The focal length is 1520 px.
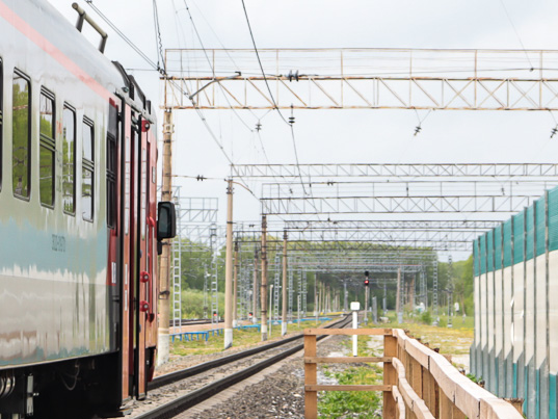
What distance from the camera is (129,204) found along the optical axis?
1671 centimetres

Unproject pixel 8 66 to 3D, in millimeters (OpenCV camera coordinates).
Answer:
(-1965, -1044, 10904)

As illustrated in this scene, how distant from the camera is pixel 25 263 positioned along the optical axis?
11447mm

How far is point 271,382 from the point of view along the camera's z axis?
3548cm

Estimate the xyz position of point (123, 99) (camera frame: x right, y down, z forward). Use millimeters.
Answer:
(-1698, -1201, 16446)

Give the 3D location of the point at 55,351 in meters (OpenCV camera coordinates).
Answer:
(-1.89, 1.21, 12.76)

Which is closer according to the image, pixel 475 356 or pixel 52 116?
pixel 52 116

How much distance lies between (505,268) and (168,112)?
489 inches

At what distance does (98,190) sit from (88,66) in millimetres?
1235

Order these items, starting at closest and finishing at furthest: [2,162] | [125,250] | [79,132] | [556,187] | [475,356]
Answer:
[2,162] → [79,132] → [125,250] → [556,187] → [475,356]

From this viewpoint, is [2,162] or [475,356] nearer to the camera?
[2,162]

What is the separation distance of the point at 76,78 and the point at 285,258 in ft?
215

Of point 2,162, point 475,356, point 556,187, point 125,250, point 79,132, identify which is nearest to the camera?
point 2,162

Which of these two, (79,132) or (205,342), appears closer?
(79,132)

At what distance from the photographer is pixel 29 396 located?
12.7 metres

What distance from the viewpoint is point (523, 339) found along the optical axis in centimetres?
2428

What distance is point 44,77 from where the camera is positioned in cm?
1220

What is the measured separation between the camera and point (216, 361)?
4203cm

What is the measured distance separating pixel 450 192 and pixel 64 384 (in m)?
56.7

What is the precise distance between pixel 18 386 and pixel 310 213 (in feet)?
210

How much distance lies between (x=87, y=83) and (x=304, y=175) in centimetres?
5003

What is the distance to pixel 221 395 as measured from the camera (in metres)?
29.0

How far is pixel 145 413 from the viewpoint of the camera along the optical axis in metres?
21.5
